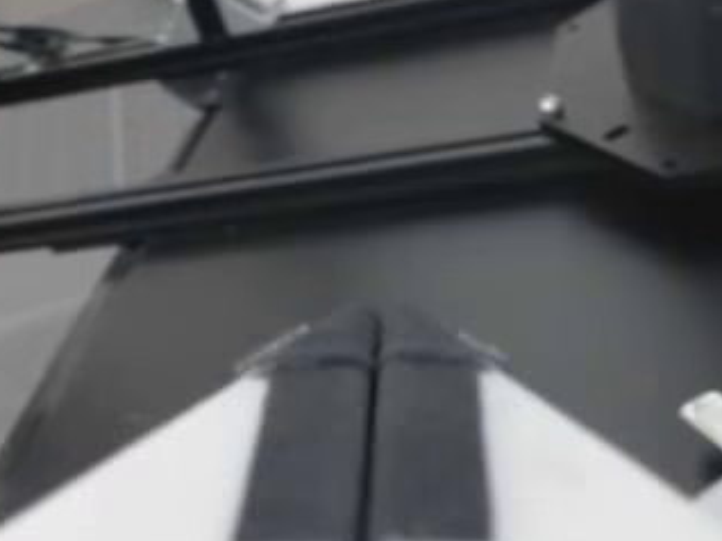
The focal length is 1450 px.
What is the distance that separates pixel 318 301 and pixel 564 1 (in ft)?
0.856

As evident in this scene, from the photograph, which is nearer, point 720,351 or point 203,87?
point 720,351

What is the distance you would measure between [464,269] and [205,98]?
289mm

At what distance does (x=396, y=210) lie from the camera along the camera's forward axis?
2.212 feet

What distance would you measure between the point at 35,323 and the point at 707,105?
5.679 feet

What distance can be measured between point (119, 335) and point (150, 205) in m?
0.091

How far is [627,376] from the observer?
1.730 ft

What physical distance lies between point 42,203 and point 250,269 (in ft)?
0.493

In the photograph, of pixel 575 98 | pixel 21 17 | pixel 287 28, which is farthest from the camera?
pixel 21 17

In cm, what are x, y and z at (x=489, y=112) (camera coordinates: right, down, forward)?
(6.3, -7.8, 72.1)

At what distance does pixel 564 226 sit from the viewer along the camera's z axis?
0.621m

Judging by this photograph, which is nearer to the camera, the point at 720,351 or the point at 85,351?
the point at 720,351

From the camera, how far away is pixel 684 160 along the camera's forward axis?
58.6 cm

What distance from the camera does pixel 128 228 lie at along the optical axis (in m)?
0.729

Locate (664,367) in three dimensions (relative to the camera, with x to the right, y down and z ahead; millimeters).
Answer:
(110, 35, 525)

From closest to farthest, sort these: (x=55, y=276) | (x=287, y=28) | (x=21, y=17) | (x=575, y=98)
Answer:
1. (x=575, y=98)
2. (x=287, y=28)
3. (x=55, y=276)
4. (x=21, y=17)

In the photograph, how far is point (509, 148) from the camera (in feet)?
2.138

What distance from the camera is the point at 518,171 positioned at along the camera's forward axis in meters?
0.655

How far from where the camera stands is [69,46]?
3.028ft

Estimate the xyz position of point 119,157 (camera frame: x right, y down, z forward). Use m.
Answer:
(-0.412, -0.191, 2.485)

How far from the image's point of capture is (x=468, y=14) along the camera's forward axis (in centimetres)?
81.0

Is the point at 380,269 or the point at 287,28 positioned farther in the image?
the point at 287,28

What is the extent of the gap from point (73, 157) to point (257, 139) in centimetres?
182.7
